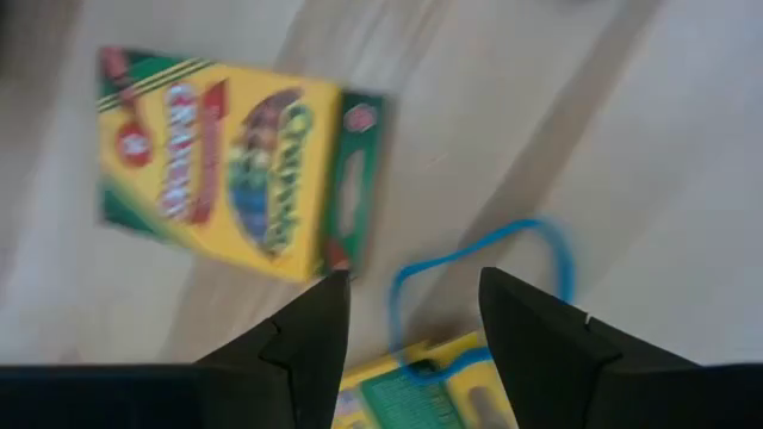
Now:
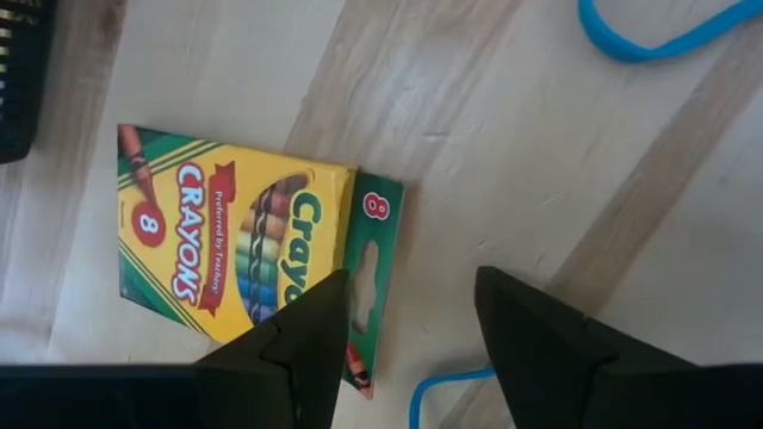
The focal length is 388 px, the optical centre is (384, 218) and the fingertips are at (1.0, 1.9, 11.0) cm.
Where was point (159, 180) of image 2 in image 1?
[146, 100]
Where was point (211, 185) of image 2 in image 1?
[202, 103]
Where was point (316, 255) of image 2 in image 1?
[307, 163]
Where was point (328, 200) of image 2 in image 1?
[318, 113]
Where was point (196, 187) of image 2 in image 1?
[185, 106]
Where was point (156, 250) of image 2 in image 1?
[143, 170]
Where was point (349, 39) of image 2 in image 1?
out of view
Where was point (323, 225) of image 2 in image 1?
[314, 135]
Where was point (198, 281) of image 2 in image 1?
[187, 197]
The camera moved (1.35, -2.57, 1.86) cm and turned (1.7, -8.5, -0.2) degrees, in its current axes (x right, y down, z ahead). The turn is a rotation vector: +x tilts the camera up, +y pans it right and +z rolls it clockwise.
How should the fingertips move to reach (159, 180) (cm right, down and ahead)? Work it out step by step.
In image 1: (146, 100)
Lens distortion: small
Without the rotation = (146, 100) rotated by (-1.7, 8.5, 0.2) degrees = (221, 120)
Disparity in x = 221 - 159 = 62 px
Pixels from centre = 221 - 384 = -163 px
Depth = (focal length * move right - pixels from centre * move ahead) / disparity = (388 * 1.35 - (-163) * 1.86) / 62 = (523.8 - (-303.18)) / 62 = 826.98 / 62 = 13.3 cm
Right of the camera = (x - centre x) * depth / focal length = (159 - 384) * 13.3 / 388 = -7.7 cm
Down from the camera = (y - centre y) * depth / focal length = (180 - 218) * 13.3 / 388 = -1.3 cm
Offset = (right, down, depth) - fingertips = (-7.7, -1.3, 13.3) - (1.0, 1.9, 11.0) = (-8.7, -3.2, 2.3) cm
Between the fingers? no
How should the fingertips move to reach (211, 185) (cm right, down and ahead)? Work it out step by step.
In image 1: (202, 103)
Lens distortion: small
Without the rotation = (202, 103) rotated by (-1.7, 8.5, 0.2) degrees = (270, 121)
Disparity in y = 121 - 185 = -64 px
Pixels from centre = 121 - 218 = -97 px
Depth = (focal length * move down - pixels from centre * move ahead) / disparity = (388 * (-2.57) - (-97) * 1.86) / (-64) = (-997.16 - (-180.42)) / (-64) = -816.74 / (-64) = 12.8 cm
Right of the camera = (x - centre x) * depth / focal length = (211 - 384) * 12.8 / 388 = -5.7 cm
Down from the camera = (y - centre y) * depth / focal length = (185 - 218) * 12.8 / 388 = -1.1 cm
Offset = (right, down, depth) - fingertips = (-5.7, -1.1, 12.8) - (1.0, 1.9, 11.0) = (-6.7, -3.0, 1.8) cm
Between the fingers? no
